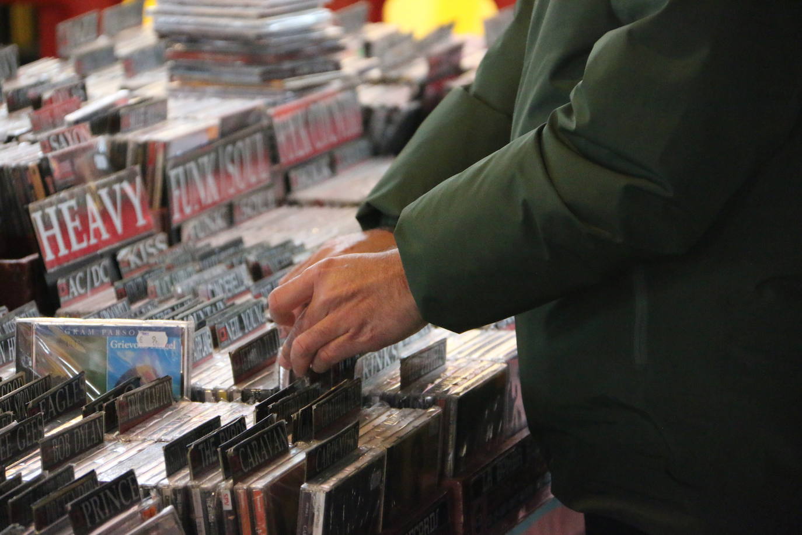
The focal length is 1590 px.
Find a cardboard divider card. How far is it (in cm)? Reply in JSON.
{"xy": [91, 217], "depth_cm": 172.1}
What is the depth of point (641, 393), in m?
1.19
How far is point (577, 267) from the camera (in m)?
1.13
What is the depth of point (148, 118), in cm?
193.9
